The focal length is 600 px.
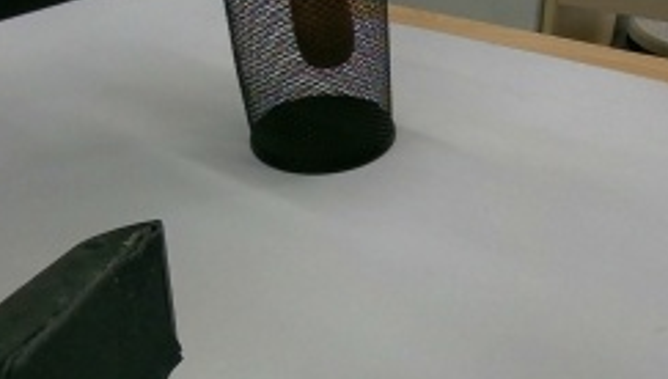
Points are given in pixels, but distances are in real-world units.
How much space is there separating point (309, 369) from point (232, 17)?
174 mm

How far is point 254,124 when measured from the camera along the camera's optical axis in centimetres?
32.4

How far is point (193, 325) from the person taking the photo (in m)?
0.234

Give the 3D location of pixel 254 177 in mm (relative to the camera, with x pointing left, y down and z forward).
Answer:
(41, -6, 320)

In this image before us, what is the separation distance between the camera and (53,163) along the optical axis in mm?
349

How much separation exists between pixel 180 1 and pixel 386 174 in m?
0.374

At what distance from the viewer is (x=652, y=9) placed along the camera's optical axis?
4.305 ft

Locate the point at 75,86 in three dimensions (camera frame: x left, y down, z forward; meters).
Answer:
(0.179, -0.072, 0.439)

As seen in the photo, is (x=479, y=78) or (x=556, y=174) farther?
(x=479, y=78)

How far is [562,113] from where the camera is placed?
0.352m

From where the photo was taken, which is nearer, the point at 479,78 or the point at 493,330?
the point at 493,330

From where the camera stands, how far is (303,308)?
0.236 meters

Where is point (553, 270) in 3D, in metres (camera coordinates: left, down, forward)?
(-0.092, 0.034, 0.240)

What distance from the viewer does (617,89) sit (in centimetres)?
37.5

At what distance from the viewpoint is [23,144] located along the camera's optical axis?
37.0 centimetres

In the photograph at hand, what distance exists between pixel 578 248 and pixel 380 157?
0.119 meters

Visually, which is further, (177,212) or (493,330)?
(177,212)

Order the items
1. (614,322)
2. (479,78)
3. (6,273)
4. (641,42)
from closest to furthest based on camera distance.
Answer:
(614,322), (6,273), (479,78), (641,42)

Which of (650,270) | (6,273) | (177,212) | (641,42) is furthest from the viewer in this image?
(641,42)

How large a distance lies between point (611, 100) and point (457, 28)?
19.5cm

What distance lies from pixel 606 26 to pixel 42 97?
183.3 centimetres

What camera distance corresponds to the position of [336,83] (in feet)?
0.979

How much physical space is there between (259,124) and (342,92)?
1.92 inches
